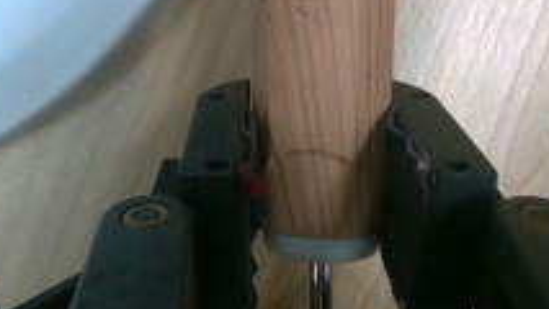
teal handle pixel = Teal handle not found.
wooden handle position in the image = <323, 21>
